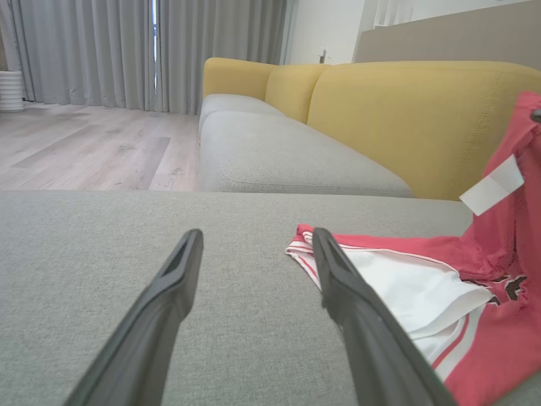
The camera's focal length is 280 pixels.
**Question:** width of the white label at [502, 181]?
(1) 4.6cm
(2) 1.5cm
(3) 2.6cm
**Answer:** 3

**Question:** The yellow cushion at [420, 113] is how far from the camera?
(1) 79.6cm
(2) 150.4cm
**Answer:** 1

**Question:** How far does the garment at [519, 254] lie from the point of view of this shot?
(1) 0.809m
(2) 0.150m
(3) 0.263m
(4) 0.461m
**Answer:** 3

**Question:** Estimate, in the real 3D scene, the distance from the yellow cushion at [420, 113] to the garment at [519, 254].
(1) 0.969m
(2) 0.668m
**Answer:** 2

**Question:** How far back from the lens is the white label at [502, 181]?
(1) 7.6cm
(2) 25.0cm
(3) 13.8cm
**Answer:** 2

